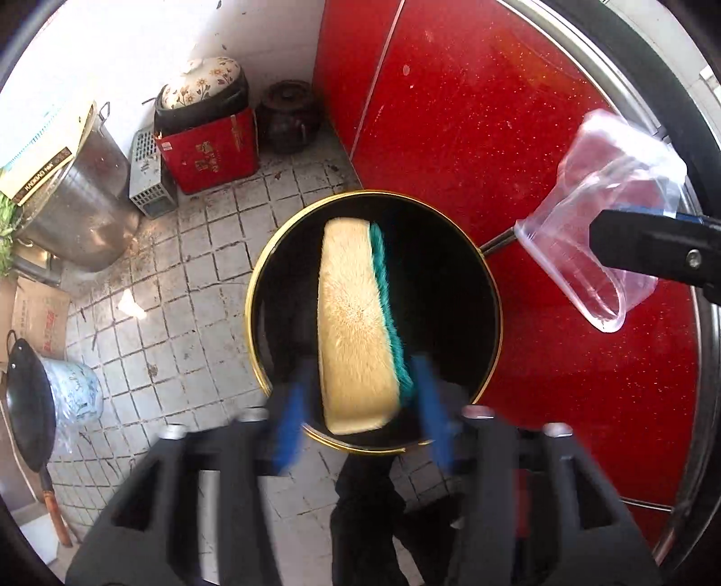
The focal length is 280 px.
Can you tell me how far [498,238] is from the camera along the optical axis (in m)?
0.322

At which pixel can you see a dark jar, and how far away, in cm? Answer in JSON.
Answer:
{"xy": [288, 118], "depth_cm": 65.1}

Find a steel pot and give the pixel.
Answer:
(76, 216)

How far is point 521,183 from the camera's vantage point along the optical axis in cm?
25.4

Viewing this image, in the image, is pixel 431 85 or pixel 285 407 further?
pixel 431 85

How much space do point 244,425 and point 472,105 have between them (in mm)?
376

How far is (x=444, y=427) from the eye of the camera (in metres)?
0.073

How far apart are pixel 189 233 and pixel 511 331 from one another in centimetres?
84.2

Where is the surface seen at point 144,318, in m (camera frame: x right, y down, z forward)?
(-0.631, 0.076, 0.619)

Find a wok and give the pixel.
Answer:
(26, 405)

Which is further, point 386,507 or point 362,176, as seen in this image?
point 362,176

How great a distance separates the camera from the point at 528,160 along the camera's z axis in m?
0.232

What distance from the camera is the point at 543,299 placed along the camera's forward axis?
0.912 ft

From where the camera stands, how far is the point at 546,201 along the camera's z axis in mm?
226

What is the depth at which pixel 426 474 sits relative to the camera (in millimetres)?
679

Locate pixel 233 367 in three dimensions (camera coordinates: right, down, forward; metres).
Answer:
(-0.338, 0.199, 0.654)

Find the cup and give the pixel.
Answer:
(571, 225)

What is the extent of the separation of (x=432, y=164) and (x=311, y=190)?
1.660 feet

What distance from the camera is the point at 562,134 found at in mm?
178

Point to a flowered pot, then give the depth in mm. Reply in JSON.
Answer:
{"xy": [203, 84], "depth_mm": 438}

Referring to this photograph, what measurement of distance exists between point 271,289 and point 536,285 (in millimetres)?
294

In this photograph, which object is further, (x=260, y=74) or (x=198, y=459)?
(x=260, y=74)
